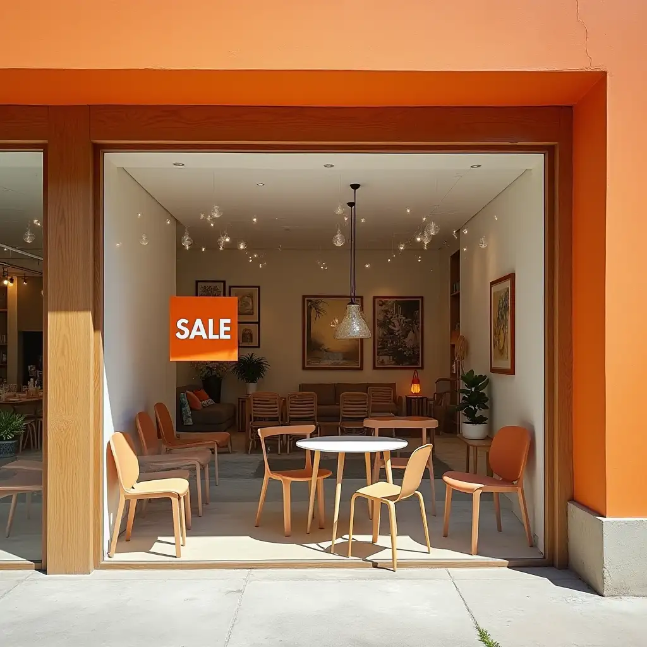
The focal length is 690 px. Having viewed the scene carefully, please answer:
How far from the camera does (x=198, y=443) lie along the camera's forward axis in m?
7.14

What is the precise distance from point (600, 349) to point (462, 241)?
16.7 ft

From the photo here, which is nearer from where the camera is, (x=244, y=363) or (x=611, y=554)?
(x=611, y=554)

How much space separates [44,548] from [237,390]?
8155mm

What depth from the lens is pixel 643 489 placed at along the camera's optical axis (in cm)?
420

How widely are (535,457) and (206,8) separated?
3.89 m

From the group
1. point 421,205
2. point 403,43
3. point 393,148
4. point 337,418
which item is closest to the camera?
point 403,43

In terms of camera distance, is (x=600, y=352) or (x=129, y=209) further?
(x=129, y=209)

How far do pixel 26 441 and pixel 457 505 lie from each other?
6.49 m

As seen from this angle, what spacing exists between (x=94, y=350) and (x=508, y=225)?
161 inches

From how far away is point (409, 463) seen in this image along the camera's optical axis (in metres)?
4.77

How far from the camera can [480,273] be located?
26.6 feet

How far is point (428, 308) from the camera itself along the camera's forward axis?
1275 centimetres

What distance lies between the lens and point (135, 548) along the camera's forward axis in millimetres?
5082

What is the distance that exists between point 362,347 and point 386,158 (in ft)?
26.1

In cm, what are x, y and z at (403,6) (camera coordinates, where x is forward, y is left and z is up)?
(411, -48, 189)

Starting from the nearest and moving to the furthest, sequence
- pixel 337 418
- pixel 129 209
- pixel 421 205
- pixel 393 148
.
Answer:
pixel 393 148, pixel 129 209, pixel 421 205, pixel 337 418

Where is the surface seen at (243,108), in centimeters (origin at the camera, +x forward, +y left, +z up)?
(470, 54, 147)

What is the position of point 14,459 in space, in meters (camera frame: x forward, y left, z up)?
(9.02, 4.04, -1.78)

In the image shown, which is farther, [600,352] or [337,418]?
[337,418]

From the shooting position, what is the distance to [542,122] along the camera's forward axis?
4742 millimetres

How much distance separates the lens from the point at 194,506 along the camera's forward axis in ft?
21.1

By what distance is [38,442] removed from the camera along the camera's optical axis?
398 inches
